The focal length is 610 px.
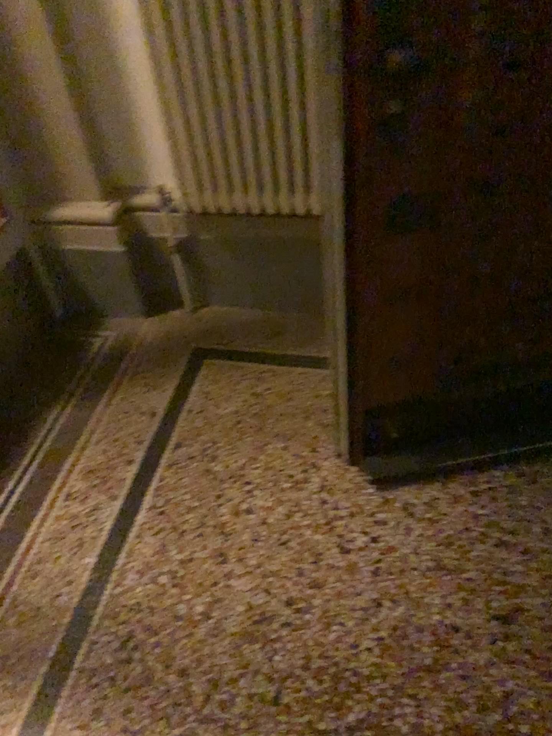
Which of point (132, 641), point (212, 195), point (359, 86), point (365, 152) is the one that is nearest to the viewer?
point (359, 86)

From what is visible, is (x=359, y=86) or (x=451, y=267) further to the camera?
(x=451, y=267)

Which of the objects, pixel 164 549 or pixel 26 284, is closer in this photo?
pixel 164 549

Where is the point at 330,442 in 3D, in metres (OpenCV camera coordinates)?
(0.16, 0.23, 1.72)

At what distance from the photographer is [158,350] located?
81.9 inches

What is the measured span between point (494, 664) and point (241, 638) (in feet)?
1.75

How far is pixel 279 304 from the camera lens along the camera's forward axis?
2.13m

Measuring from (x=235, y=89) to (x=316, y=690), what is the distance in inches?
56.8

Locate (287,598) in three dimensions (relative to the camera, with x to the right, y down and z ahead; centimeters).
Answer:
(3, 55, 140)

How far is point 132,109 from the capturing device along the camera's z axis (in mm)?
1799

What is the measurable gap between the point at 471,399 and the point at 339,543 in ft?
1.58

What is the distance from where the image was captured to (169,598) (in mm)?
1425

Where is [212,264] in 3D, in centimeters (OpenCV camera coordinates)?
(-21, -33, 208)

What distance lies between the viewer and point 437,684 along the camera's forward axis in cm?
125

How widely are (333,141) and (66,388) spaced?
1.31 m

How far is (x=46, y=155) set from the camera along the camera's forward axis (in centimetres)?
187

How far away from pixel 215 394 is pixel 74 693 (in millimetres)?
891

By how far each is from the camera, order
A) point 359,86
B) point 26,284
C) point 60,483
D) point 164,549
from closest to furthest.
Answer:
point 359,86, point 164,549, point 60,483, point 26,284

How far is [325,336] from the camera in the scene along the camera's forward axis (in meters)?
1.93

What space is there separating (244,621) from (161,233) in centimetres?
124

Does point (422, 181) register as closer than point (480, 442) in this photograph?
Yes

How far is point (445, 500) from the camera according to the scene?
156 centimetres

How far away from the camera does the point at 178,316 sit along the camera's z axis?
220cm
